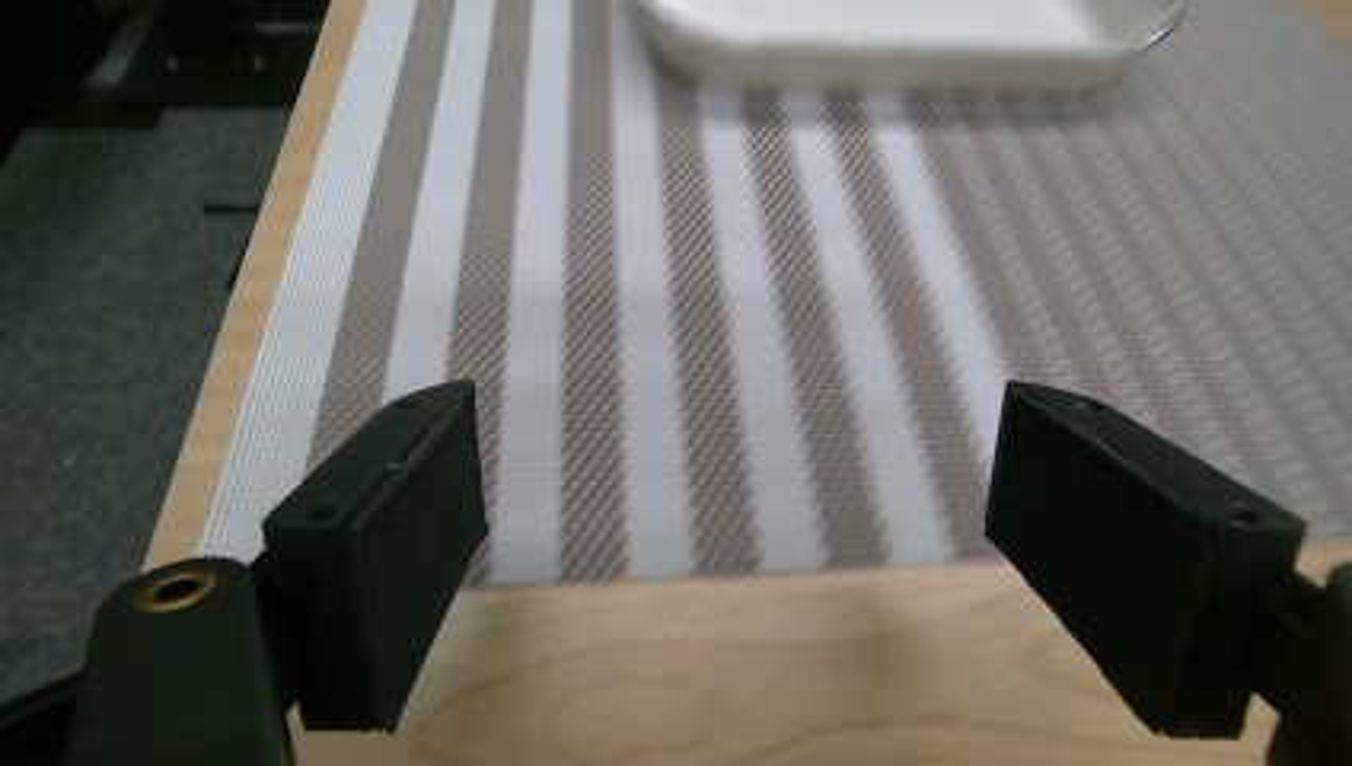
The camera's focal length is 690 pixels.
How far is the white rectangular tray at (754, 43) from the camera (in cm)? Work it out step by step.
Physical span ≈ 13.0 cm
Edge pixels: (655, 44), (1149, 44)
Span in the image = 1149 - 655 = 494 px
Distance = focal length * physical span / span in the image = 690 * 13.0 / 494 = 18.2 cm
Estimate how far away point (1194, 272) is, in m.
0.161
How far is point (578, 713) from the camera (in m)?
0.104
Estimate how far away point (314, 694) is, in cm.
6.5
